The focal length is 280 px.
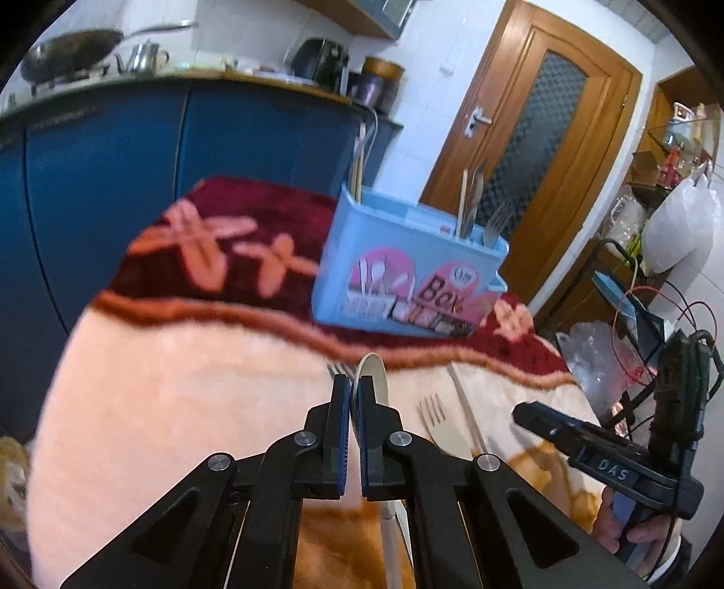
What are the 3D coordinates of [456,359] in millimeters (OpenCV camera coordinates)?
(100, 49, 262)

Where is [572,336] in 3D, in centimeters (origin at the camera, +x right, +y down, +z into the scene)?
(53.2, 6.6, 53.5)

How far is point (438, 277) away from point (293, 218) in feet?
0.775

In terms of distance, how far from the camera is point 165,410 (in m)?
0.135

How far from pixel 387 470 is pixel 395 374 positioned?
0.498 feet

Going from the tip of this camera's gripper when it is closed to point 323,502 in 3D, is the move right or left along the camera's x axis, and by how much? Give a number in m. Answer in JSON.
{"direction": "left", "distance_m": 0.018}

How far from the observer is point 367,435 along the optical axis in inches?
3.30

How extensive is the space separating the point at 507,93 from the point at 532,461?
1517mm

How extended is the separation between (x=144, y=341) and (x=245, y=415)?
0.095 meters

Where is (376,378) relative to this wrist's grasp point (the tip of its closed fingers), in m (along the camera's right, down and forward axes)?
(0.010, -0.002, 0.002)

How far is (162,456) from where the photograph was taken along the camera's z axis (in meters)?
0.114

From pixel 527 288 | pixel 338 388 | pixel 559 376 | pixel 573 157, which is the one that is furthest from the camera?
pixel 527 288

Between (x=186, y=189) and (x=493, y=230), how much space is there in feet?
2.236

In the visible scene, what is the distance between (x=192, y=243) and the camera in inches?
10.11

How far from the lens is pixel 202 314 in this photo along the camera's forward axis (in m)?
0.196

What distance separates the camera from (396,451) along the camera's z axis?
0.245 ft

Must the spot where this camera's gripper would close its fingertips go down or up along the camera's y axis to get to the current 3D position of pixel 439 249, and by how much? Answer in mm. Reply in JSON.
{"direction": "up", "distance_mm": 82}

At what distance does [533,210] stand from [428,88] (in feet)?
2.866

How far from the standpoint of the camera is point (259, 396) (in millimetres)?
168

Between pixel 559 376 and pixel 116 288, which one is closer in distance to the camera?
pixel 116 288

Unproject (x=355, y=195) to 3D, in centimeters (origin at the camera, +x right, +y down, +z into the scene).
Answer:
(-0.1, -9.1, 20.9)

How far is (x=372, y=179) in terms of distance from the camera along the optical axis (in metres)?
1.496

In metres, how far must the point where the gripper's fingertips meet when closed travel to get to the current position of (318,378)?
0.071

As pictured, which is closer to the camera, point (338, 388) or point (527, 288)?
point (338, 388)

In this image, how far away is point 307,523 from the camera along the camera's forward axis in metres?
0.119

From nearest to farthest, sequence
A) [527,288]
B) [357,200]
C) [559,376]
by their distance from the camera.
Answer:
[357,200], [559,376], [527,288]

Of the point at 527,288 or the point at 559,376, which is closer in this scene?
the point at 559,376
